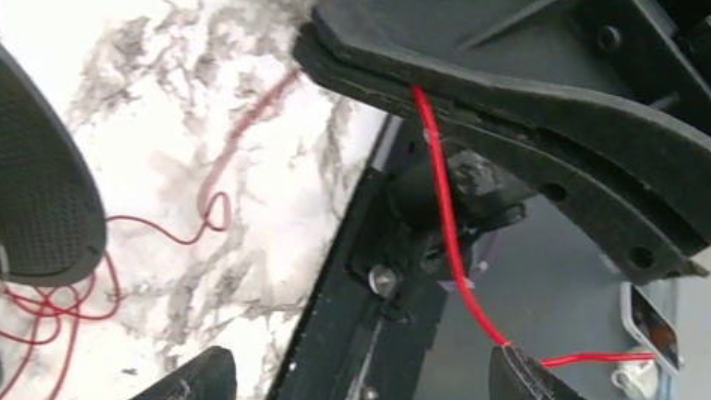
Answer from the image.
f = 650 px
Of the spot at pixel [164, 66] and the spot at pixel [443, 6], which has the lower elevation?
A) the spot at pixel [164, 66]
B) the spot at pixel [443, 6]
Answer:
A)
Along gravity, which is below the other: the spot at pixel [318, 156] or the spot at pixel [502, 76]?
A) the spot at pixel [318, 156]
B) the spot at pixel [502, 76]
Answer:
A)
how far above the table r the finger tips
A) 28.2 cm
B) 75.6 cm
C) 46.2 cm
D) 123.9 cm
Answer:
A)
